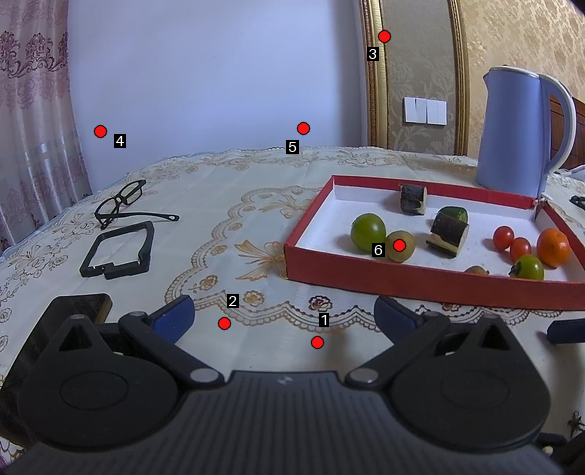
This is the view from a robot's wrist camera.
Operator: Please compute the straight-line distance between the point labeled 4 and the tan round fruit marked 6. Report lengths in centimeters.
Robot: 122.7 cm
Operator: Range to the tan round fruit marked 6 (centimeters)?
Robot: 22.2 cm
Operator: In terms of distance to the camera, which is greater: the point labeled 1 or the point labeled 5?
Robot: The point labeled 5
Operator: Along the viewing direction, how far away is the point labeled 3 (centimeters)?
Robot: 69.5 cm
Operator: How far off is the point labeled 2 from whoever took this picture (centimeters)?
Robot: 18.8 cm
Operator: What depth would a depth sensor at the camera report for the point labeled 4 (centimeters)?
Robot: 92.7 cm
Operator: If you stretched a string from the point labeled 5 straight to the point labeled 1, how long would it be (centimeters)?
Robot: 89.5 cm
